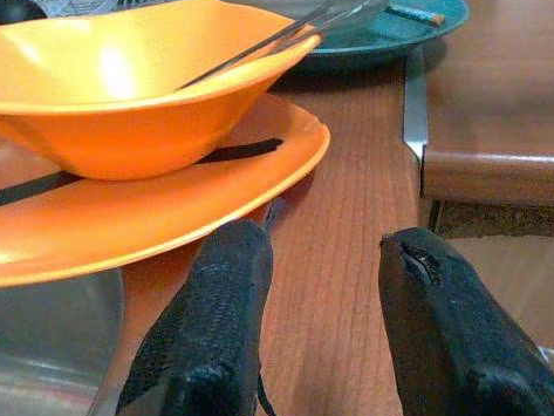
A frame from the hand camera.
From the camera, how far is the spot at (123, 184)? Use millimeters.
219mm, roughly.
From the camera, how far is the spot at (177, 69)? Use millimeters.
284mm, roughly.
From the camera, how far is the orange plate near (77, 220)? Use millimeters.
192mm, roughly.
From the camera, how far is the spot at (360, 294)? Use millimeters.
168mm, roughly.
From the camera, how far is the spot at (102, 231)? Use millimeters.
182mm, roughly.
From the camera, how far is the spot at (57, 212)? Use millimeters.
199mm, roughly.
